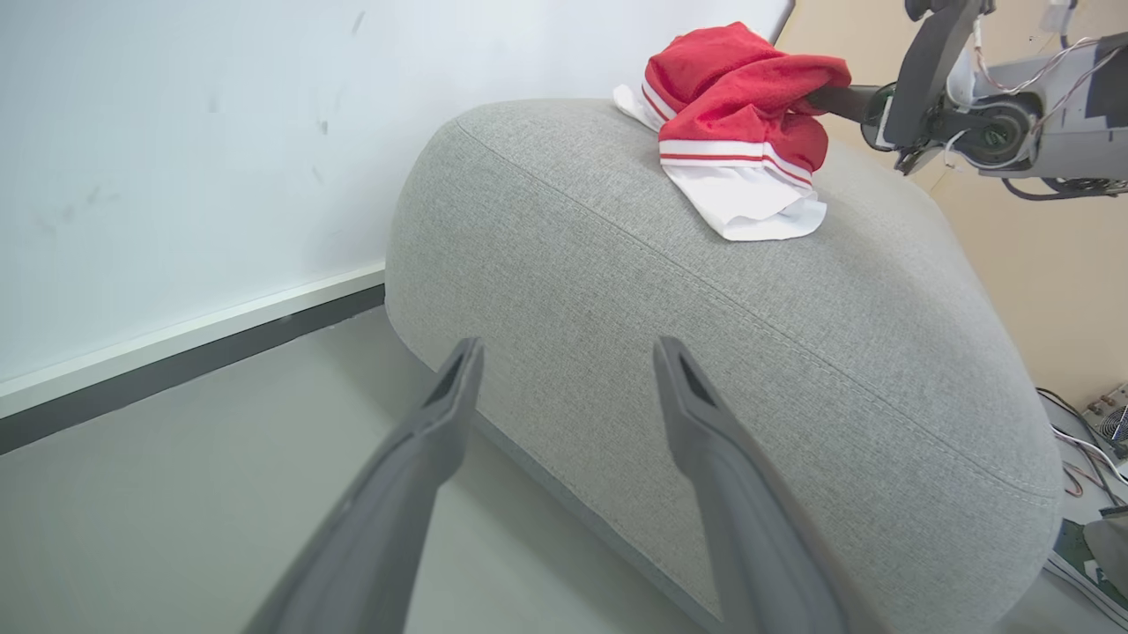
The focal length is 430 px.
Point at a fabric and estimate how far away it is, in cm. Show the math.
Position in the image: (718, 99)
Opposite edges: (679, 188), (835, 58)
Apparent size = sqrt((835 - 679)^2 + (188 - 58)^2) = 203 px
Physical size ≈ 14.3 cm
Depth = focal length * physical size / apparent size = 430 * 14.3 / 203 = 30.3 cm
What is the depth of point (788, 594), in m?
0.059
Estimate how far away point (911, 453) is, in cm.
23.5
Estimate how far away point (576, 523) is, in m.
0.462
